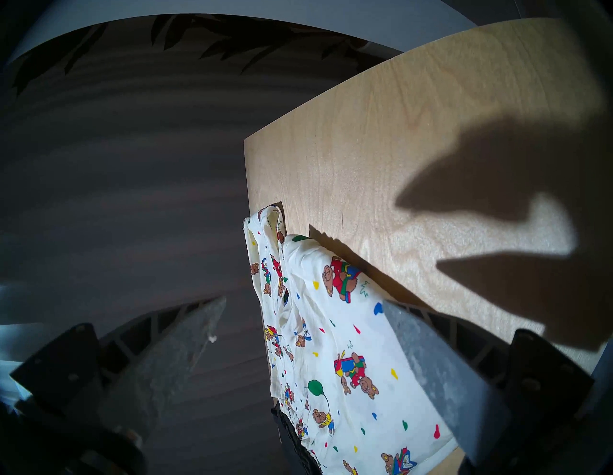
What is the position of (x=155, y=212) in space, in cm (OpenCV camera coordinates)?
(-61.0, -9.8, 91.6)

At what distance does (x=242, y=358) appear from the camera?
4.142 ft

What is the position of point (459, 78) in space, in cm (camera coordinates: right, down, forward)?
(7.8, -7.9, 9.9)

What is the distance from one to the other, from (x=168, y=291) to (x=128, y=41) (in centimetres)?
107.8

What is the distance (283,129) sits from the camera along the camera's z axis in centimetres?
30.7

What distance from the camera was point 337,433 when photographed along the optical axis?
275 millimetres

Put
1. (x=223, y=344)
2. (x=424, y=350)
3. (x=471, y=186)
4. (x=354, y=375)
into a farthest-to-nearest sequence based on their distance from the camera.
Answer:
1. (x=223, y=344)
2. (x=354, y=375)
3. (x=471, y=186)
4. (x=424, y=350)

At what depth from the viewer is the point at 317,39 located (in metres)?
1.007

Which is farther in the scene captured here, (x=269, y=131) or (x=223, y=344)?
(x=223, y=344)

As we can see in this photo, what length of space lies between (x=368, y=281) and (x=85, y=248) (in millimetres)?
1154

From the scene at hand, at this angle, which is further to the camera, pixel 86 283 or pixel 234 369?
pixel 234 369

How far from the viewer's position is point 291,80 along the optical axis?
3.325 feet

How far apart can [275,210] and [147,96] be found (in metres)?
0.878

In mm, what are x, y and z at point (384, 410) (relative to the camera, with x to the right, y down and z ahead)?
(73, 156, 187)

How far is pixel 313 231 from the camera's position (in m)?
0.275

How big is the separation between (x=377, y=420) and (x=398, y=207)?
201mm

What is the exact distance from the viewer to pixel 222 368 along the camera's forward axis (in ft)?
4.023

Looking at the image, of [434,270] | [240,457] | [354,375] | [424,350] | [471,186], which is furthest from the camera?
[240,457]

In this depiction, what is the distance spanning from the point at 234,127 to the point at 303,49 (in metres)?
0.512

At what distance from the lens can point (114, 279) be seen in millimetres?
907

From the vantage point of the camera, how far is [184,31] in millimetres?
593

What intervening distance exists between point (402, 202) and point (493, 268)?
0.067 meters

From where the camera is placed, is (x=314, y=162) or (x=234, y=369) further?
(x=234, y=369)
